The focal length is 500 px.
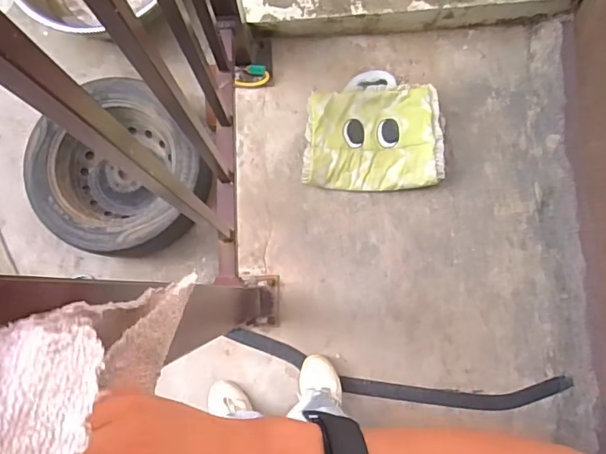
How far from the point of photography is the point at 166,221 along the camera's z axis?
170.9cm

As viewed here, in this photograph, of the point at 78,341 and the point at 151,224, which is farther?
the point at 151,224

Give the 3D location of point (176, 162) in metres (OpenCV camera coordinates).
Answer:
(-0.425, -0.216, 1.692)

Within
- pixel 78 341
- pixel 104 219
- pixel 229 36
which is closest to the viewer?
pixel 78 341

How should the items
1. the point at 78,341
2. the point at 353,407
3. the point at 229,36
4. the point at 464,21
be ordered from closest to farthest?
the point at 78,341, the point at 229,36, the point at 353,407, the point at 464,21

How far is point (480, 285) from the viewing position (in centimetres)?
140.1

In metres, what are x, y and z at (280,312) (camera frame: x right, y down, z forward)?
(-0.063, 0.234, 1.381)

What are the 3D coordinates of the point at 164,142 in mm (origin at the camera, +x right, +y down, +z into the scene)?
(-519, -317, 1895)

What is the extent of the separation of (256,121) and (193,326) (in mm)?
603

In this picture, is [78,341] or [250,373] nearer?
[78,341]

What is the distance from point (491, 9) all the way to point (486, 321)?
0.879 m

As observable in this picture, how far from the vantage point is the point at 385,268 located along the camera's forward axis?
1.405 metres

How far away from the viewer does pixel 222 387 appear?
51.70 inches

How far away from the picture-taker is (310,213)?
1431 mm

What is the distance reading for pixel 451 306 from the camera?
54.84 inches

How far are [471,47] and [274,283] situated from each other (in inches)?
35.42

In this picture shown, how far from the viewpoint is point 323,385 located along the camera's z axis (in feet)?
4.286

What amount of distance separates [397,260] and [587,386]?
1.896 feet

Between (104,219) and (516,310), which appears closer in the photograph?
(516,310)

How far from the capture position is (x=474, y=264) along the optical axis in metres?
1.412

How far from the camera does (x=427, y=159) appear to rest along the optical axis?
4.481 feet

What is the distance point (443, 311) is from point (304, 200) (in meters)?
0.492

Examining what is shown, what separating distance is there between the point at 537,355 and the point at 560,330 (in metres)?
0.096
